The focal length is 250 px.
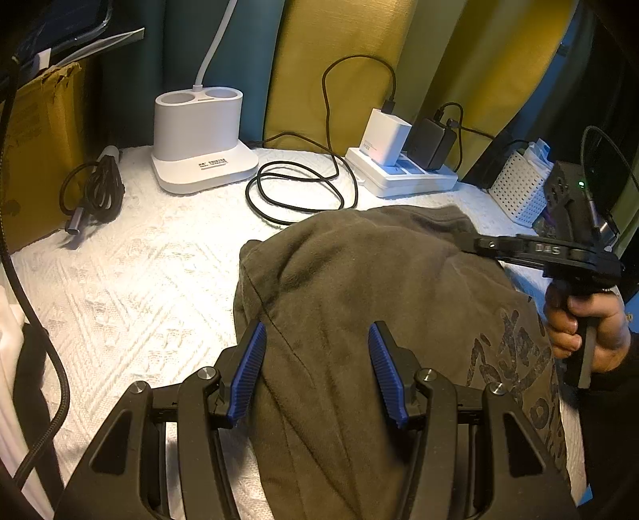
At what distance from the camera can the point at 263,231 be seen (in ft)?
0.57

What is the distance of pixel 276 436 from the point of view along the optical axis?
90 mm

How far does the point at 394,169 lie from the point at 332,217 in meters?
0.14

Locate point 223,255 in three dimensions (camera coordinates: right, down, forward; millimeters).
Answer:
(-61, -6, 152)

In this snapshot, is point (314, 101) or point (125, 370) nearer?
point (125, 370)

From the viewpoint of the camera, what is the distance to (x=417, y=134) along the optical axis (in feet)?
0.88

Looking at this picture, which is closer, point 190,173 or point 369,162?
point 190,173

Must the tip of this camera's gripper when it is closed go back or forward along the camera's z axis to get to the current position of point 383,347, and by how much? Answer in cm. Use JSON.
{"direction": "back", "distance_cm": 3.3}

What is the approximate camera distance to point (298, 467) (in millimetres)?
81

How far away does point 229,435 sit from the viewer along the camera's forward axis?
0.09 m

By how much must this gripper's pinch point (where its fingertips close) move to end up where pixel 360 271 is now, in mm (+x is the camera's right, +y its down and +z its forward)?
(25, -31, 10)

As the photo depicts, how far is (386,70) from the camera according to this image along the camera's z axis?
0.610ft

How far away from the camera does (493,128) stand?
0.26 meters

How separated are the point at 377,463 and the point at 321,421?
3.4 centimetres

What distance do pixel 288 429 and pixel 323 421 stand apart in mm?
16

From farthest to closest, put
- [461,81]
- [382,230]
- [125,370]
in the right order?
[461,81] > [382,230] > [125,370]

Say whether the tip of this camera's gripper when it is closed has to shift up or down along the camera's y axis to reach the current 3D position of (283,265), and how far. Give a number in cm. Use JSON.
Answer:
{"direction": "up", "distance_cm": 3.4}

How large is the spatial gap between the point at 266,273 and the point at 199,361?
59 millimetres

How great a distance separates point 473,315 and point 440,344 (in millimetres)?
44

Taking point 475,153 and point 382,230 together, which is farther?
point 475,153

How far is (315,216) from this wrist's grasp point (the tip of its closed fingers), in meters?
0.07

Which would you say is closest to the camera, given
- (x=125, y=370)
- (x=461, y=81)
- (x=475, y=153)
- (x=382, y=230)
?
(x=125, y=370)

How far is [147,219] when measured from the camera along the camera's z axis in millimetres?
151

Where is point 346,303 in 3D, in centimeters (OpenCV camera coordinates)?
(1.5, 2.0, 12.8)

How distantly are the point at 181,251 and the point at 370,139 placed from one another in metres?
0.22

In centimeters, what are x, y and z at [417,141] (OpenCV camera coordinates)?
(12.8, -16.0, 27.3)

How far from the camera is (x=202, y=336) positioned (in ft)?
0.38
